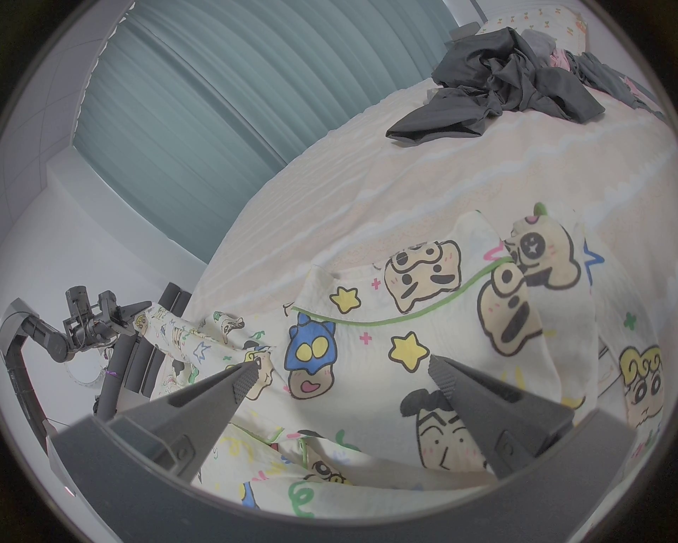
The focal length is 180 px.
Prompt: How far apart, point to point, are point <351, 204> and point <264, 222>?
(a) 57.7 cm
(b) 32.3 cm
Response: b

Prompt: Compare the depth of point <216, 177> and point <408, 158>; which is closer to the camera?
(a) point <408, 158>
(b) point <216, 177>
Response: a

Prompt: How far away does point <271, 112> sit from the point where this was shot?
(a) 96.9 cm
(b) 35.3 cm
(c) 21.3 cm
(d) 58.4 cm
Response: a

